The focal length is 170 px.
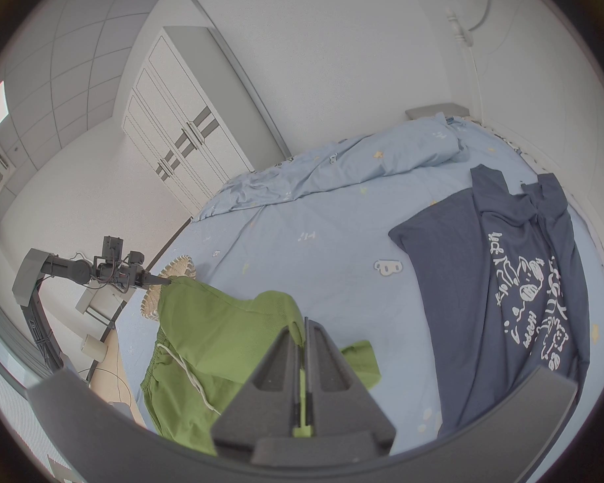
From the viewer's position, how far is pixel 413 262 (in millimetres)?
266

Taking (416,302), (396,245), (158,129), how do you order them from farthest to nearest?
(158,129), (396,245), (416,302)

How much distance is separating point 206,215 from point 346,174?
97.7 cm

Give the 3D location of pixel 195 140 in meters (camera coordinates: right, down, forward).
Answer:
(-0.946, -0.896, 1.216)

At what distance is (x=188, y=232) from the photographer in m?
1.076

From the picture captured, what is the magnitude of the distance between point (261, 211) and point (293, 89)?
1.243 meters

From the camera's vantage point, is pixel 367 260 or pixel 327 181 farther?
pixel 327 181

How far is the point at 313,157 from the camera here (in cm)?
71.6

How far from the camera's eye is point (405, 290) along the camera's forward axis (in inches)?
9.85

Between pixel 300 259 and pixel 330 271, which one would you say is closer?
pixel 330 271

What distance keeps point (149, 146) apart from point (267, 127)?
4.759ft

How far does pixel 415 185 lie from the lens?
15.93 inches

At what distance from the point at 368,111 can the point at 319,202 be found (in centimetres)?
116.0

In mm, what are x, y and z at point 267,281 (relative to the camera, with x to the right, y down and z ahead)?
(-84, 97, 403)

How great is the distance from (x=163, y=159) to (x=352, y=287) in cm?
231.7

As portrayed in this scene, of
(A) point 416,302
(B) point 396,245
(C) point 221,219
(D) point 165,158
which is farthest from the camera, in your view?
(D) point 165,158

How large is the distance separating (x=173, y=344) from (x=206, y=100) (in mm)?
1480

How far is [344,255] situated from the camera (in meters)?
0.359

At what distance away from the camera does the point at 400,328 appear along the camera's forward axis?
214mm

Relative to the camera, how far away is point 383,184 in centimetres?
47.2

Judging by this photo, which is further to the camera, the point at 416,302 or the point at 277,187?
the point at 277,187

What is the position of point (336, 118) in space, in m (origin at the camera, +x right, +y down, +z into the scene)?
(0.296, -1.039, 1.236)

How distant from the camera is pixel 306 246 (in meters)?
0.431
